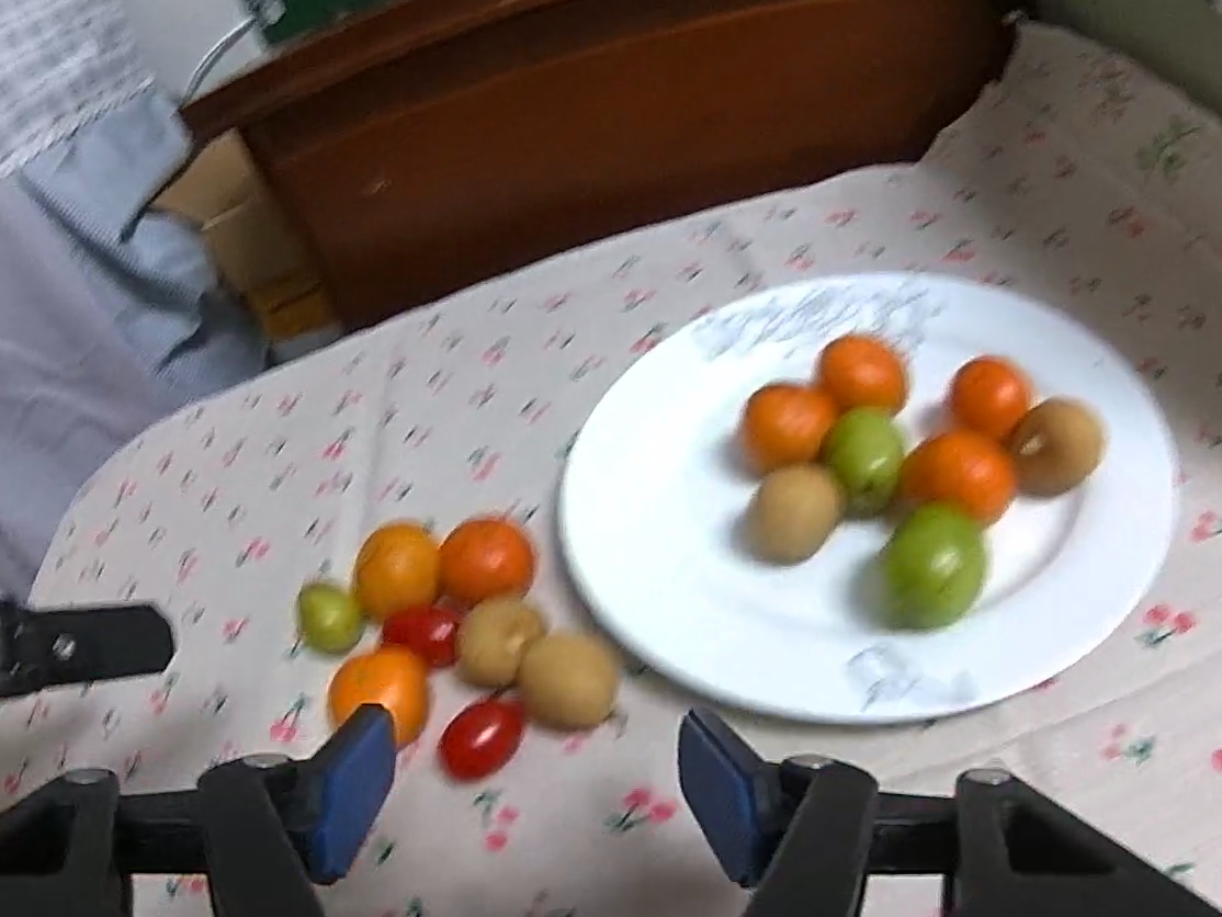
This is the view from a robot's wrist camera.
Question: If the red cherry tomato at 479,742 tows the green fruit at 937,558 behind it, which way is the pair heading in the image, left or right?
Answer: left

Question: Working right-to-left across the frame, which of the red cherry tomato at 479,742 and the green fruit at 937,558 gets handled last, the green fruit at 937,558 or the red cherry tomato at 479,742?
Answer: the red cherry tomato

